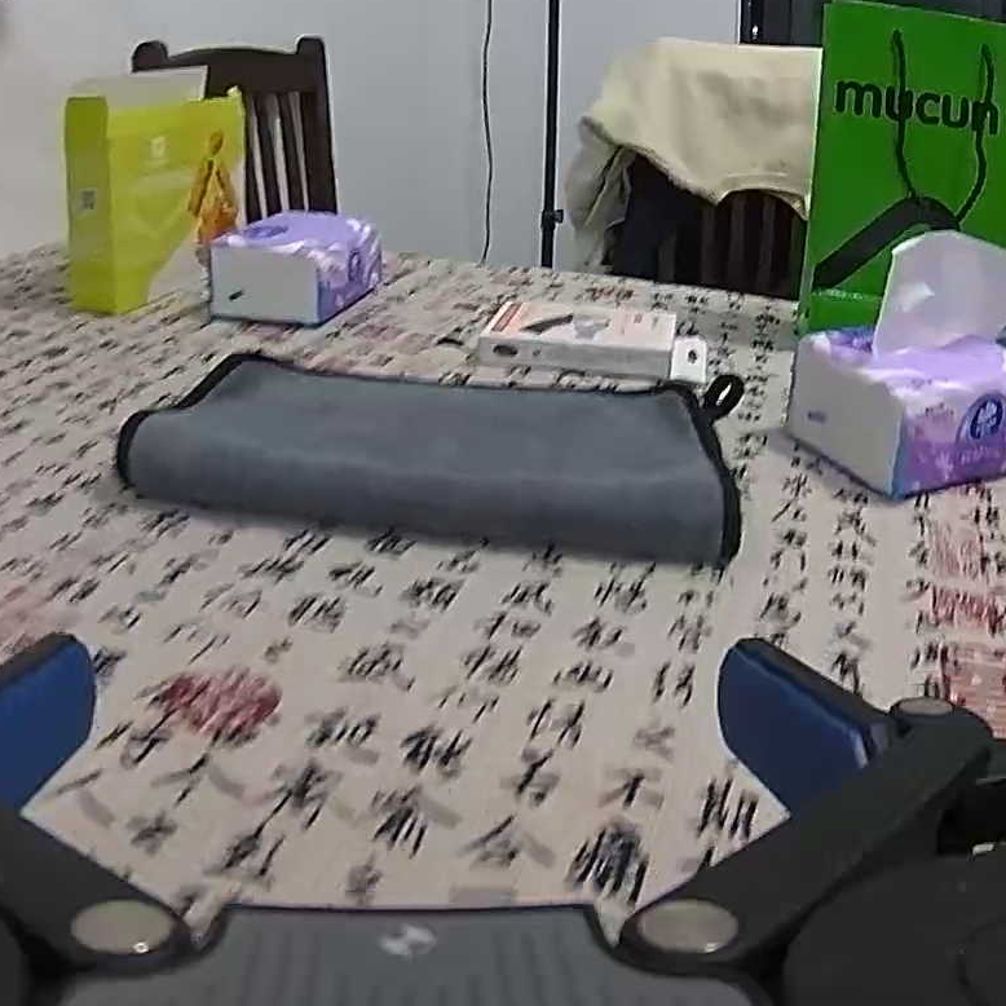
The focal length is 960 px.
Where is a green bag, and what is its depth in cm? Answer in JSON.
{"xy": [927, 101], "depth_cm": 59.6}
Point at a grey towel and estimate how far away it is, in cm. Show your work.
Location: (533, 468)
Edges: (131, 417), (733, 480)
Span in pixels = √((733 - 131)² + (480 - 417)²) = 605 px
True span ≈ 29.0 cm
Depth = focal length × true span / span in pixels = 960 × 29.0 / 605 = 46.0 cm
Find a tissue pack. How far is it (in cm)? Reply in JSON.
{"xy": [913, 422], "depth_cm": 44.3}
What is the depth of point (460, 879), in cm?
24.8
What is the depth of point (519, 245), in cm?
204.7
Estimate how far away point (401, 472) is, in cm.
43.5
